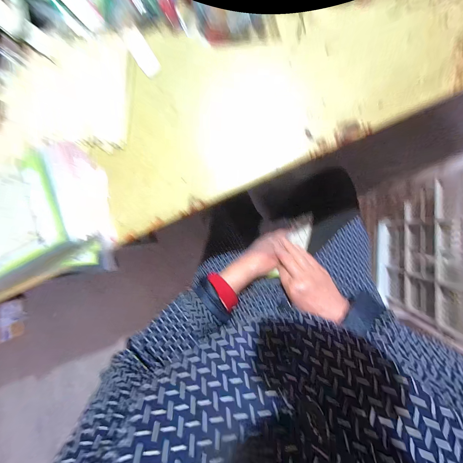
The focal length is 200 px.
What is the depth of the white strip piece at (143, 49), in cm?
29.3
